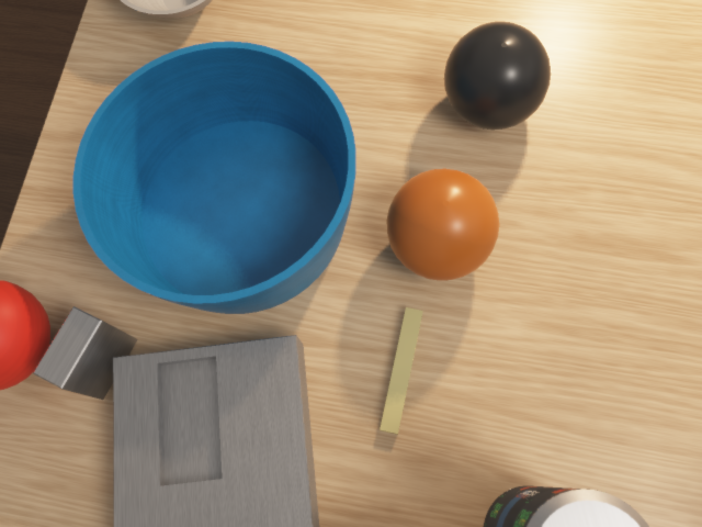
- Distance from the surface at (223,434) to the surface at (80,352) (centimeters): 9.1 centimetres
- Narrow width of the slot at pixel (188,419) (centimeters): 3.5 centimetres
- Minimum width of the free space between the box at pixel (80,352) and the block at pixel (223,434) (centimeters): 0.5 centimetres
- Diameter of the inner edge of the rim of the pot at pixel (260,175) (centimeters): 15.4 centimetres
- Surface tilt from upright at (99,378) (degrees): 0°
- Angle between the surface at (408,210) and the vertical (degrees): 51°
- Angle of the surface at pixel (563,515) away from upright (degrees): 90°
